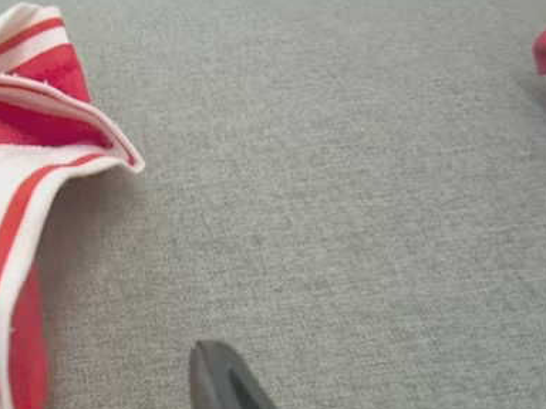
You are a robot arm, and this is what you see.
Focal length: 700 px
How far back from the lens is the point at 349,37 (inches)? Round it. Looks like 12 in.
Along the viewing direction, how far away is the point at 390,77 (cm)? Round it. It's 27 cm away.
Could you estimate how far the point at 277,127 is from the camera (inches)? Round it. Close to 9 in.
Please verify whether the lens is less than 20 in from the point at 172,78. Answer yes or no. yes
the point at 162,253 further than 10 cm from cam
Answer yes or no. yes
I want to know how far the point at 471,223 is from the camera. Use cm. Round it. Approximately 21 cm.
